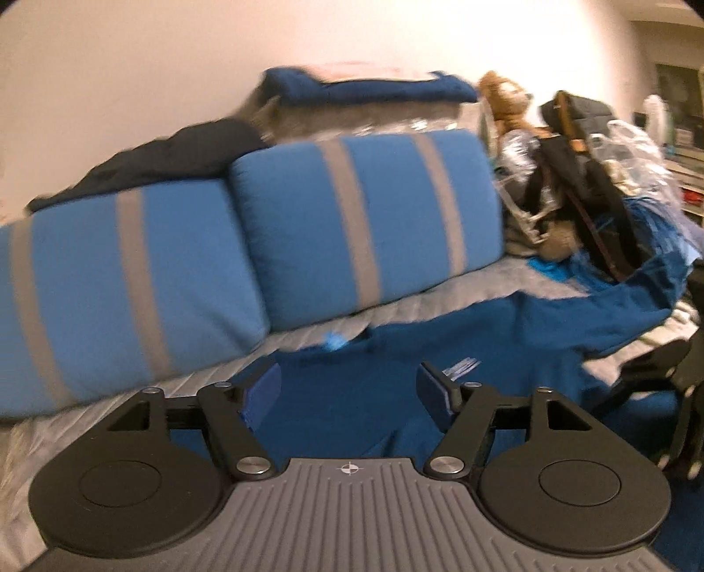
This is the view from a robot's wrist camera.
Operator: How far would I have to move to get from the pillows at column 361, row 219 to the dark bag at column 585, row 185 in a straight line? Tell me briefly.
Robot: roughly 56.7 cm
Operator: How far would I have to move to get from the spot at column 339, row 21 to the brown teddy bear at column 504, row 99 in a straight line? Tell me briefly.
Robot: roughly 54.9 cm
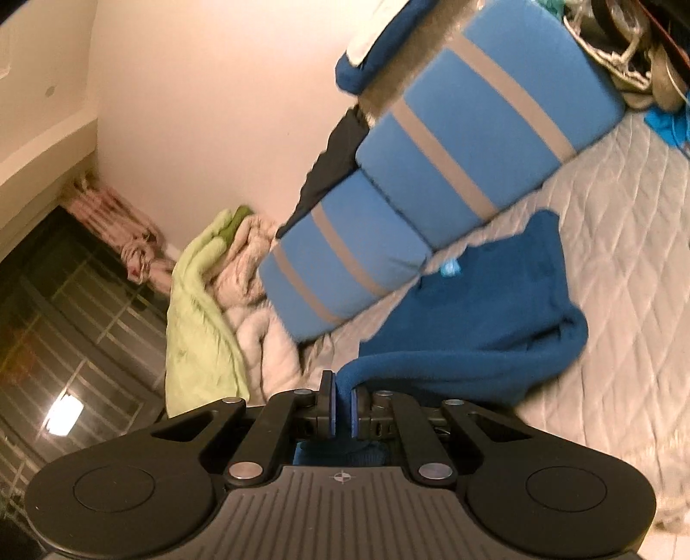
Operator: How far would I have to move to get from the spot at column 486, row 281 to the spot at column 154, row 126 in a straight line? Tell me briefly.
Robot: roughly 153.0 cm
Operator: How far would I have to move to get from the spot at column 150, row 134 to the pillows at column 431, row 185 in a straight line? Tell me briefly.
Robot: roughly 137.5 cm
